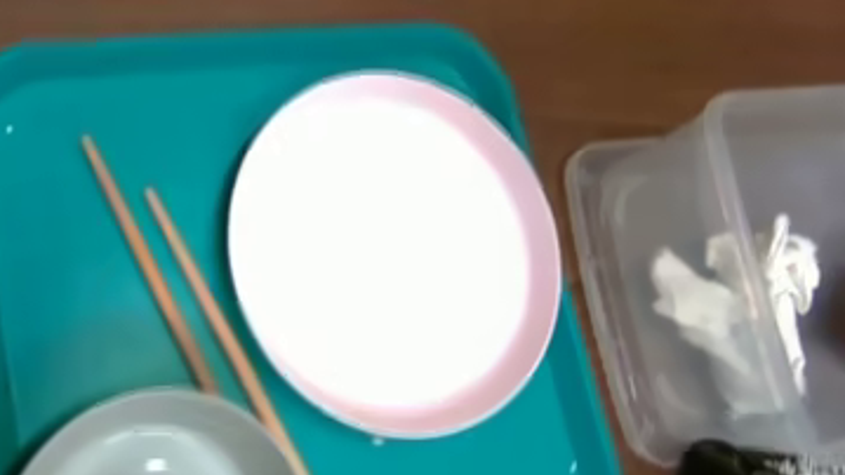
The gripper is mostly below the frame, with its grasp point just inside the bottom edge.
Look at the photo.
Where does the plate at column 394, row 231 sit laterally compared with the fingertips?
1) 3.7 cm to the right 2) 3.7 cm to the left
1
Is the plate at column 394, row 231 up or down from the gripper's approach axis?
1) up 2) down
2
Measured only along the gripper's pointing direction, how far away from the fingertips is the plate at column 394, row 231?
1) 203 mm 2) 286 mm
2
